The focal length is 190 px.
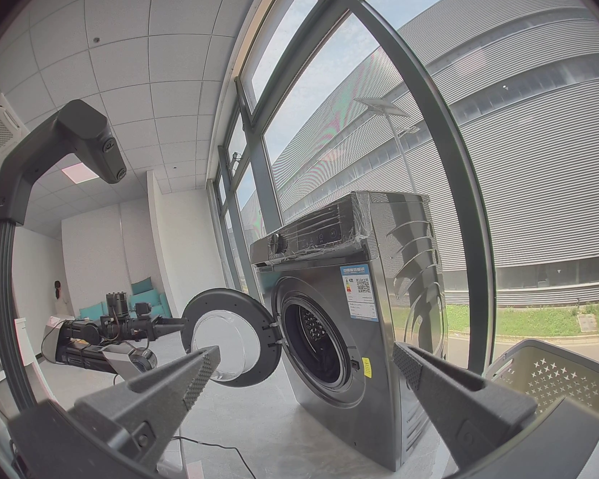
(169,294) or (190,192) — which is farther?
(190,192)

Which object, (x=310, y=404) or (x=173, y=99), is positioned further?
(x=173, y=99)

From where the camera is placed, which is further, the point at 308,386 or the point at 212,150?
the point at 212,150

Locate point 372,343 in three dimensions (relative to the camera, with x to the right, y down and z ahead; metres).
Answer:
(0.144, 0.204, 0.323)

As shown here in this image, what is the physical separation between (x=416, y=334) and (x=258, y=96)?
7.762 feet

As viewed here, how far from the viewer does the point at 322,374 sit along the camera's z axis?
553mm

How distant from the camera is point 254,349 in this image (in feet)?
2.194

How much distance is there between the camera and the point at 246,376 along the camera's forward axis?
2.187 ft

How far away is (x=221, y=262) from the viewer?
4.474m

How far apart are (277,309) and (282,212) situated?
1192 mm

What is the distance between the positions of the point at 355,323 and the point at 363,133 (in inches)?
36.29

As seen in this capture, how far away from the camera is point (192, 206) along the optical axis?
14.246 feet

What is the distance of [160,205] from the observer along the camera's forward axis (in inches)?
139.43

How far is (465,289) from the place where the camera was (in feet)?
1.787

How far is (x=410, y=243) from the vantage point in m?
0.398

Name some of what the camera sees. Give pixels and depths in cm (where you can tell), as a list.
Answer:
- machine (387, 380): 29.9 cm
- basket (559, 368)

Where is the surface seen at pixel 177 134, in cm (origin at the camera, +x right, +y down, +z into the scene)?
(-194.2, -170.0, 247.5)

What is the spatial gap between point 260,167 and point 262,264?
4.599 ft
